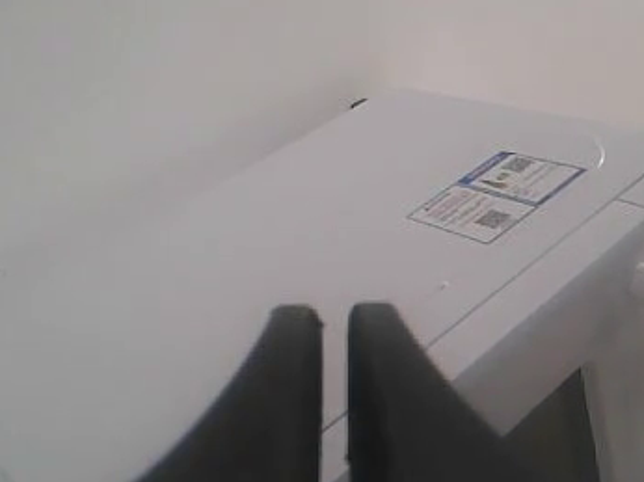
The point at (337, 30) is how far from the camera?
approximately 74.9 centimeters

Which of the point at (8, 140) and the point at (205, 427) is the camera farther from?
the point at (8, 140)

Between the point at (252, 384) and the point at (226, 114), what's closest to the camera?
the point at (252, 384)

